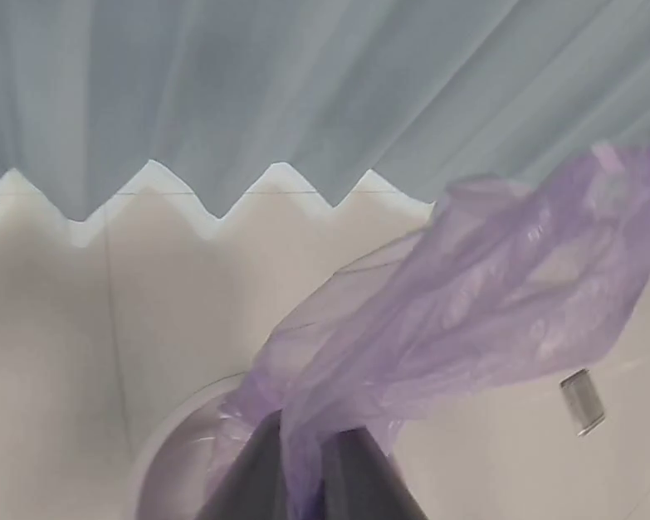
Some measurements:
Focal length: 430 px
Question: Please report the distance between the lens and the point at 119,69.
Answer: I'd say 36.5 centimeters.

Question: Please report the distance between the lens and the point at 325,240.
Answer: I'd say 74.9 centimeters.

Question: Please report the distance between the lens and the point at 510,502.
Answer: I'd say 66.1 centimeters.

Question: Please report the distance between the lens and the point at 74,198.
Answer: I'd say 47.0 centimeters.

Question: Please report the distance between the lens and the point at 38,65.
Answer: I'd say 30.9 centimeters.

